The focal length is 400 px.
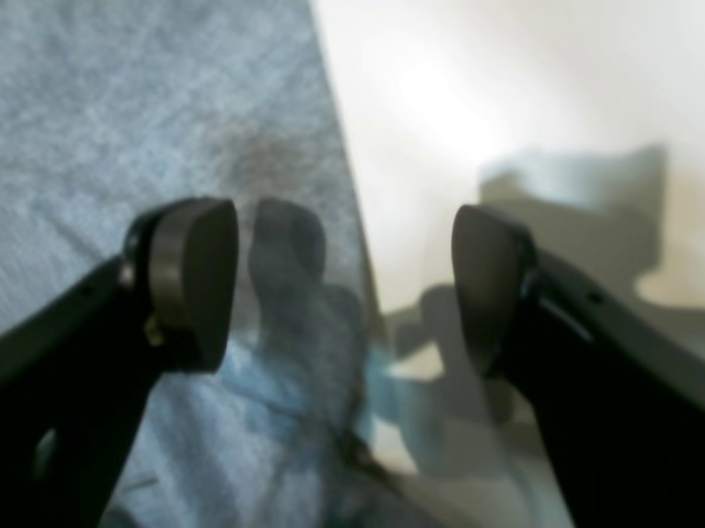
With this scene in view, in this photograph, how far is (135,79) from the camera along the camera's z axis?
133 millimetres

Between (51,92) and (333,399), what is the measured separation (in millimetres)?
153

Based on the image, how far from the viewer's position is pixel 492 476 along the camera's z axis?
0.135 m

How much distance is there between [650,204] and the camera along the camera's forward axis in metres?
0.102

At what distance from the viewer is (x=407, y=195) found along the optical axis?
118 mm

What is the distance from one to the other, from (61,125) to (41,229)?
4.7cm

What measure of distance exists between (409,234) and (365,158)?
2.6 cm

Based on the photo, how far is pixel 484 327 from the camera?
8.6 cm

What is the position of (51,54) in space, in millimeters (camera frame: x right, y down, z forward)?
(-107, -75, 139)

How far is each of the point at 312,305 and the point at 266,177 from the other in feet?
0.149

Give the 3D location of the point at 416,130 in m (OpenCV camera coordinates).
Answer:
(0.018, -0.037, 0.113)

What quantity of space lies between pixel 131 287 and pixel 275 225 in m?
0.064

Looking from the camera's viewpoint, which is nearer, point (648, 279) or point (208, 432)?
point (648, 279)

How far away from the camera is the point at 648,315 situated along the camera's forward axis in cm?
10.9

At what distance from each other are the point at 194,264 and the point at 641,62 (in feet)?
0.361

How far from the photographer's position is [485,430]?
13.2 centimetres

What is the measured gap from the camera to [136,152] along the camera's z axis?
0.141 m

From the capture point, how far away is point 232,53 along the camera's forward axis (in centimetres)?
12.1

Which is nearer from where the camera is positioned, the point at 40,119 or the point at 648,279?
the point at 648,279

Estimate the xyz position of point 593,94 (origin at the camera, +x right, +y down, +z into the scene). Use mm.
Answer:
(58, -41, 99)
